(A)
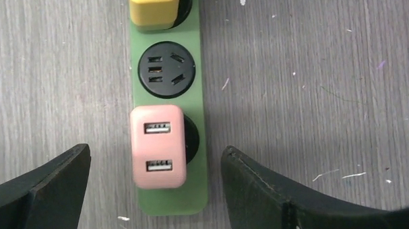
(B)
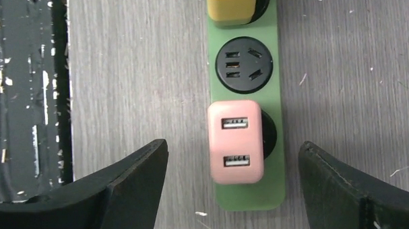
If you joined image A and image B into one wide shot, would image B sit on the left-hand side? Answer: yes
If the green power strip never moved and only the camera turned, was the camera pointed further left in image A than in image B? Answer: no
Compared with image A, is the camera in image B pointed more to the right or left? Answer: left
